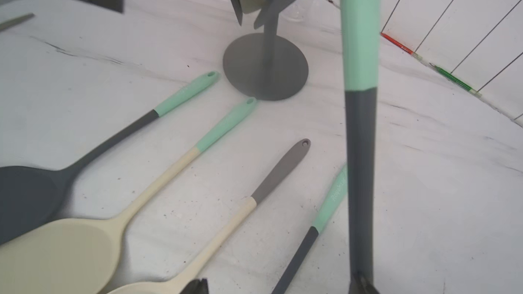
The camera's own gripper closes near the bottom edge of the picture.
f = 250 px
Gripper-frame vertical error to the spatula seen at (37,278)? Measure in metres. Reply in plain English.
The gripper's vertical error to the spatula seen at (37,278), expressed in its own frame, is 0.105 metres down.

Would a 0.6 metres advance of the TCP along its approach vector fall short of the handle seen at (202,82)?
no

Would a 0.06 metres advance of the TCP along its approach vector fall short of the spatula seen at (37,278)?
yes

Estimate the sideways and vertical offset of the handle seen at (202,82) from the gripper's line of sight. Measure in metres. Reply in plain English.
0.114 metres to the left and 0.009 metres up should do it.

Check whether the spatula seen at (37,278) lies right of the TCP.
no

